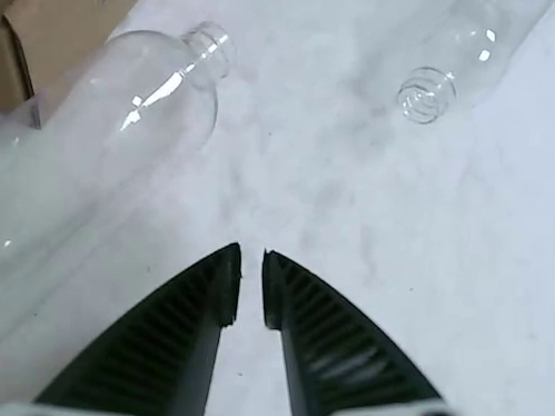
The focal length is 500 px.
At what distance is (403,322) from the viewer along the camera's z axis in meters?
0.19

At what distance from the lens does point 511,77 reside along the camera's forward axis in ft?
0.83

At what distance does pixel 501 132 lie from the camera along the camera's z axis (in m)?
0.24

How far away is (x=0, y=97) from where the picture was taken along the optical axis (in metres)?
0.15

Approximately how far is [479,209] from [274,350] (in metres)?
0.11

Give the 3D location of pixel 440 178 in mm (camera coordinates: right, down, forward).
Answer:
(70, -13, 216)

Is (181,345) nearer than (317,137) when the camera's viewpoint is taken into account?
Yes

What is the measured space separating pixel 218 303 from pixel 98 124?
9.1 cm

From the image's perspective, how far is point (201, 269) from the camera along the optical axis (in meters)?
0.13

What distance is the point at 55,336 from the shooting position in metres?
0.15

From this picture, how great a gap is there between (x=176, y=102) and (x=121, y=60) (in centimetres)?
2.5

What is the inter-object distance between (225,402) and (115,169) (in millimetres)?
85

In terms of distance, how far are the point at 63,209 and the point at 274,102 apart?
0.09 metres

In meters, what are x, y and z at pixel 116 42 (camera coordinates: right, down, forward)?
(-0.061, -0.062, 0.189)

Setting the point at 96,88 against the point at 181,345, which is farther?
the point at 96,88

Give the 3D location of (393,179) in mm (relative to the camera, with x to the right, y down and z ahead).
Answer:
(48, -12, 208)

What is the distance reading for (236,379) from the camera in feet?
0.53

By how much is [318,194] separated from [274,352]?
0.204 ft

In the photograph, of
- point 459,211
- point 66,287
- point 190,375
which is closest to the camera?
point 190,375

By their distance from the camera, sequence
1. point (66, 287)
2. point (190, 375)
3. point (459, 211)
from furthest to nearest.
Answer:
point (459, 211)
point (66, 287)
point (190, 375)

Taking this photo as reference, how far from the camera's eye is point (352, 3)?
236 mm

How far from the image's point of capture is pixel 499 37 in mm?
217

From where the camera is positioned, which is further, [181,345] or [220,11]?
[220,11]
